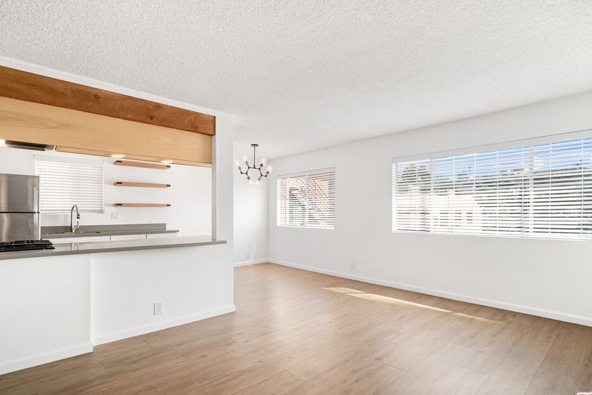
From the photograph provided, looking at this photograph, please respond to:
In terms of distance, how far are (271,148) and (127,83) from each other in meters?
3.62

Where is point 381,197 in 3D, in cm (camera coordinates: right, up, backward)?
(154, 0, -559)

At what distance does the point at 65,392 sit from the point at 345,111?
4.06 metres

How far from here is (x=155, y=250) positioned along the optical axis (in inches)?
133

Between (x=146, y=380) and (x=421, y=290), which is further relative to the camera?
(x=421, y=290)

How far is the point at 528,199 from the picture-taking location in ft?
13.4

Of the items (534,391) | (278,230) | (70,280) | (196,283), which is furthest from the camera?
(278,230)

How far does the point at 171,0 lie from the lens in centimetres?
193

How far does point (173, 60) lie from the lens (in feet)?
8.82

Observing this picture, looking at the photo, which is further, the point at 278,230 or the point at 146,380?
the point at 278,230

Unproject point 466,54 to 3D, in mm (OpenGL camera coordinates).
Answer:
(1461, 1231, -2714)

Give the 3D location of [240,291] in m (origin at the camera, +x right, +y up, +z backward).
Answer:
(-0.93, -1.56, -5.02)

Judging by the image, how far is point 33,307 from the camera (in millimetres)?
2538

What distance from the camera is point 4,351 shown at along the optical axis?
2405 mm

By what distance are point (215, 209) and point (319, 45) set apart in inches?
93.7

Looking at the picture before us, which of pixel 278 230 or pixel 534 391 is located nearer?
pixel 534 391

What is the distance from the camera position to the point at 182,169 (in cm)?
600

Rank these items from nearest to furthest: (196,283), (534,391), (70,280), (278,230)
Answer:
(534,391) → (70,280) → (196,283) → (278,230)

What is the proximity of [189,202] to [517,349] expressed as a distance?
5445 millimetres

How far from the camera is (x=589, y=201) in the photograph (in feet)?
12.0

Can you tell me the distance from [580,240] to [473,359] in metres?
2.16

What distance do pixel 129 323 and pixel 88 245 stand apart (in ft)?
3.09

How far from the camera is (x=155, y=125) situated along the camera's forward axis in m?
3.55
